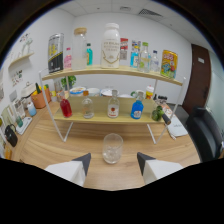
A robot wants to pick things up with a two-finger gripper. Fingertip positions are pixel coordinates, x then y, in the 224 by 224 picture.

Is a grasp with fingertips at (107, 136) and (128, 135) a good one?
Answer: No

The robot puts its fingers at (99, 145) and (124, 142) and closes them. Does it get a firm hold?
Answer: Yes

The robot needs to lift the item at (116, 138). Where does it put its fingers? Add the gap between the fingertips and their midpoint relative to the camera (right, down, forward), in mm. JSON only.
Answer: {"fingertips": [[100, 144], [125, 146]], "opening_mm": 83, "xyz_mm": [3, 110, 277]}

